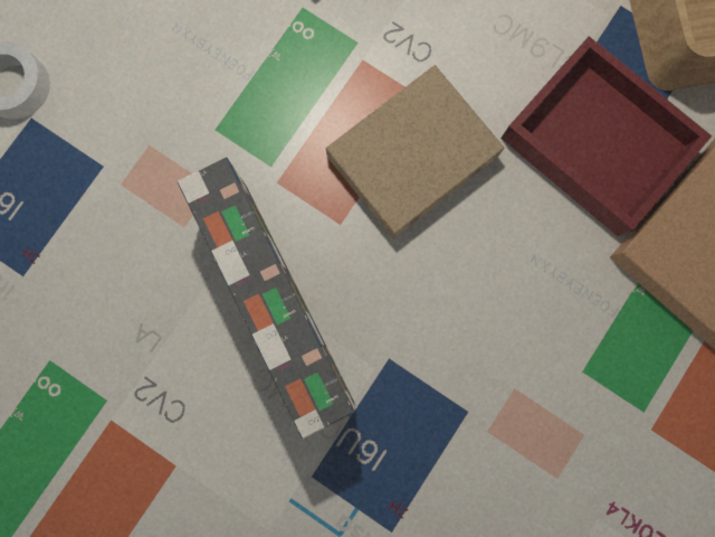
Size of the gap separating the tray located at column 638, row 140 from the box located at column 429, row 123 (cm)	1
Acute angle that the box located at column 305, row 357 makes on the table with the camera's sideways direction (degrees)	63
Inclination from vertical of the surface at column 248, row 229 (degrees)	90
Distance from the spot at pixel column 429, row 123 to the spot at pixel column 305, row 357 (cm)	19
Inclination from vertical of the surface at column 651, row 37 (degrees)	0
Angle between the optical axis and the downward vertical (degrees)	7
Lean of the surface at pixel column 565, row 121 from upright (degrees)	90
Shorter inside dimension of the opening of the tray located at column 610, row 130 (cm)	8
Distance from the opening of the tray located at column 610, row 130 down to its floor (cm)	2
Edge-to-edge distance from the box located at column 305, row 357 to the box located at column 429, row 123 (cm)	6
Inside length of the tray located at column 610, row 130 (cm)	10
